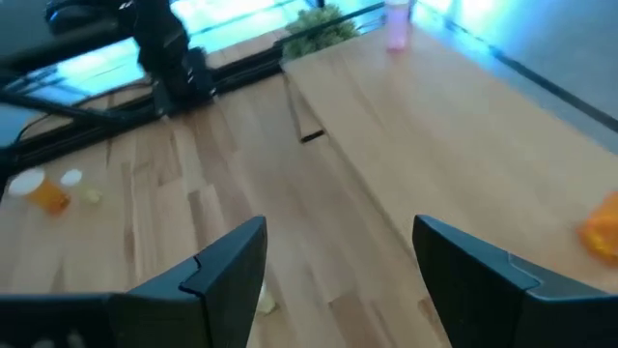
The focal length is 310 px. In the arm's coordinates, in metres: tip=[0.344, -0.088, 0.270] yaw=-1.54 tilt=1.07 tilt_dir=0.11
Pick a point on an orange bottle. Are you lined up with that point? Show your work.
Orange bottle: at (603, 227)
Going straight down, the gripper lands: below the picture
Offset right in the picture ≈ 0.166 m
Offset up in the picture ≈ 0.051 m
Picture right, in the arm's axes = (cos(yaw), sin(yaw)) = (cos(-1.54), sin(-1.54)) = (0.031, -1.000)
Picture up, in the arm's axes = (-sin(yaw), cos(yaw)) = (1.000, 0.031)
Move = offset right × picture right + offset up × picture up = 0.166 × (0.031, -1.000) + 0.051 × (1.000, 0.031) = (0.056, -0.164) m
New position = tip + move = (0.344, -0.088) + (0.056, -0.164) = (0.400, -0.252) m
Length of the move = √(0.056² + (-0.164)²) = 0.173 m
Lined up (within 0.02 m)? 0.173 ≥ 0.02, so no
